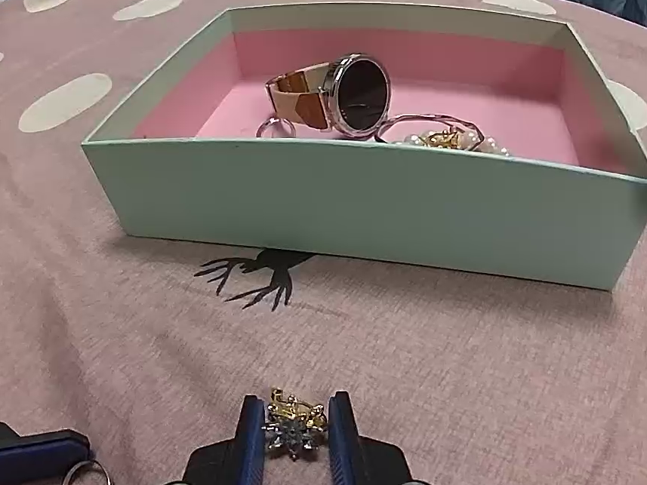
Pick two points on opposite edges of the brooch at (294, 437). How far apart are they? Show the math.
Physical size ≈ 1.7 cm
Edge pixels: (293, 460), (298, 398)
Size in the image = √((298 - 293)² + (460 - 398)²) = 62 px
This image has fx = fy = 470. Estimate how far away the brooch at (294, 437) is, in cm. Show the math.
Distance from the camera = focal length · physical size / size in the image = 470 · 1.7 / 62 = 12.9 cm
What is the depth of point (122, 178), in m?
0.161
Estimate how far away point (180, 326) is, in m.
0.151
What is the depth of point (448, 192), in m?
0.129
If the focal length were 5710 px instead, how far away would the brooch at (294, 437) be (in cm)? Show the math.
Distance from the camera = focal length · physical size / size in the image = 5710 · 1.7 / 62 = 156.6 cm
